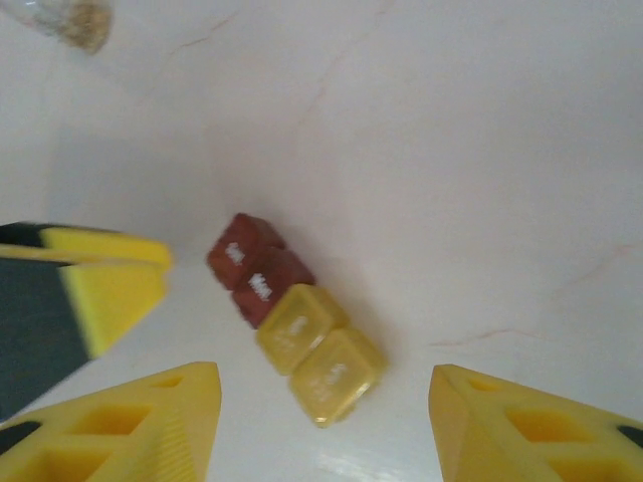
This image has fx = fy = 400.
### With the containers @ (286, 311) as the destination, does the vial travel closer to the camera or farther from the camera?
Closer.

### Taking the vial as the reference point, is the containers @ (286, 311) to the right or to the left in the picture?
Right.

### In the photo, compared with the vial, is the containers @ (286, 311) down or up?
Down.

